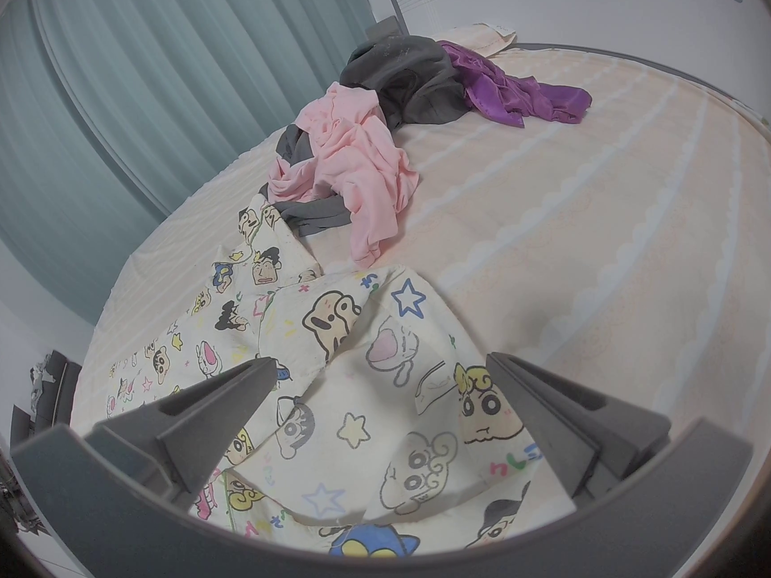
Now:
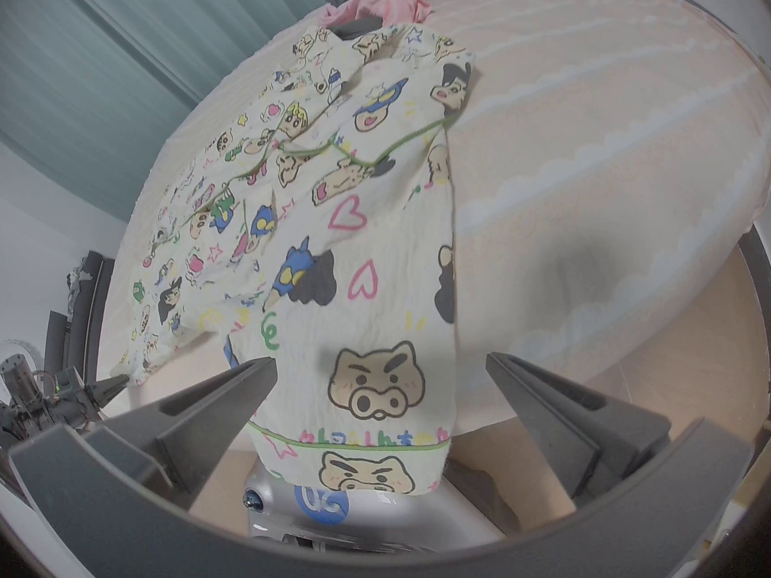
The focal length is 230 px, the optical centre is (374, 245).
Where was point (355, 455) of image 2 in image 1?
out of view
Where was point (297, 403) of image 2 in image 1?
out of view
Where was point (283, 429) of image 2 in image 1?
out of view
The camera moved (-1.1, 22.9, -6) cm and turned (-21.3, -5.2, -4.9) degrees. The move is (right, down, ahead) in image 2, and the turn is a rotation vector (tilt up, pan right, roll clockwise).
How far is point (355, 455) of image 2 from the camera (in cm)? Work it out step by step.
Match in image 1: out of view, so can't triangulate
Depth by eye ~ 9.4 cm
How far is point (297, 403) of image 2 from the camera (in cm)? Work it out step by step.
Match in image 1: out of view, so can't triangulate
Depth by eye ~ 11.1 cm
